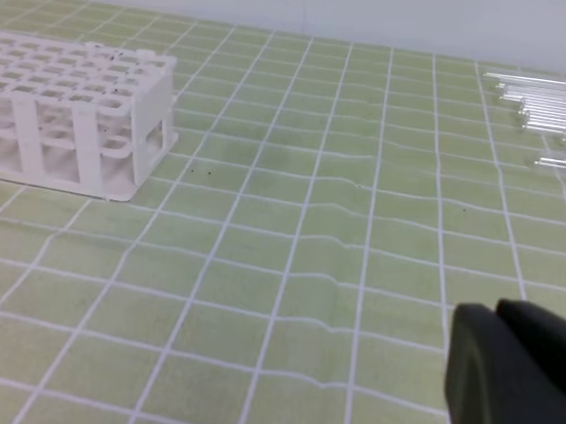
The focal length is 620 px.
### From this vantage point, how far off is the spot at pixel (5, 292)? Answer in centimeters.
33

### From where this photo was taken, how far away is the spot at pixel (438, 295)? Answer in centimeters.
37

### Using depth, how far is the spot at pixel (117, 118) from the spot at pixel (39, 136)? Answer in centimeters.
6

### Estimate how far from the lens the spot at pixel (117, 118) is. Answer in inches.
15

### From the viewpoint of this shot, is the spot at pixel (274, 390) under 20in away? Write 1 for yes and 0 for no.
1

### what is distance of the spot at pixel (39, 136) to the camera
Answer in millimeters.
397

